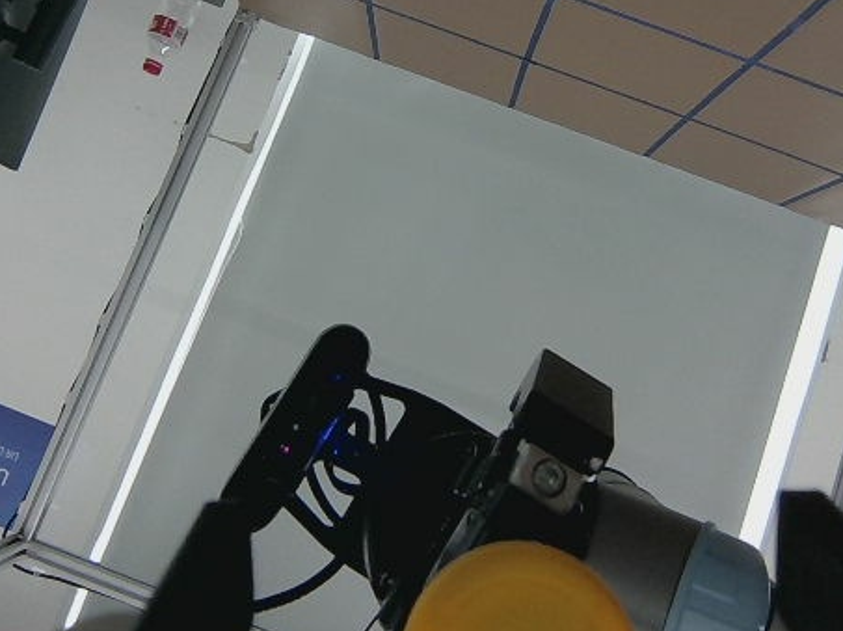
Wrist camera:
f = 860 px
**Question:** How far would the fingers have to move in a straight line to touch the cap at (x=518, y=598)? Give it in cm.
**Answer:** 1.4cm

